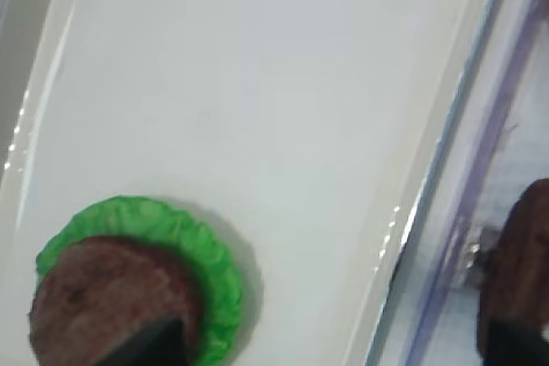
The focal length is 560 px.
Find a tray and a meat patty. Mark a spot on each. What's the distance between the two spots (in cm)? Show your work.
Tray: at (280, 109), depth: about 31.8 cm
Meat patty: at (108, 285), depth: about 29.1 cm
Difference across the image: about 13.0 cm
Depth difference = 31.8 - 29.1 = 2.7 cm
Straight-line distance = sqrt(difference across the image^2 + depth difference^2) = sqrt(13.0^2 + 2.7^2) = 13.3 cm
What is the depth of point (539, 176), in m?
0.309
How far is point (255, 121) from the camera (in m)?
0.320
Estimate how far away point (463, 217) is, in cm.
31.5
